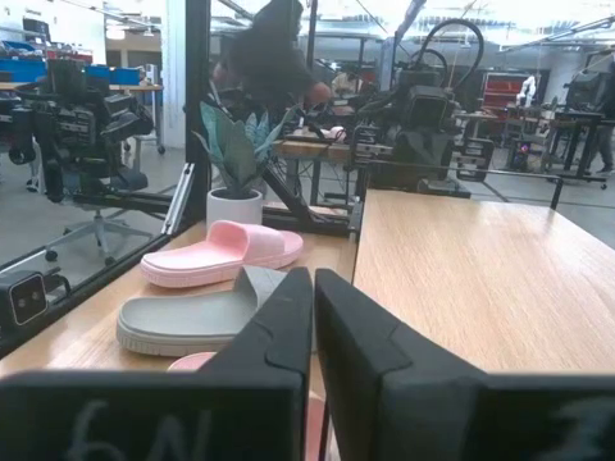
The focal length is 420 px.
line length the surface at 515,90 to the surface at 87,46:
4.552 metres
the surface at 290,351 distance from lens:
0.066 metres
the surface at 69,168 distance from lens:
0.899 metres
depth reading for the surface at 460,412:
0.044 metres
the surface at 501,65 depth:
4.455 metres
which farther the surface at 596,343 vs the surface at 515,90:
The surface at 515,90
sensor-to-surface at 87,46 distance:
4.263 metres
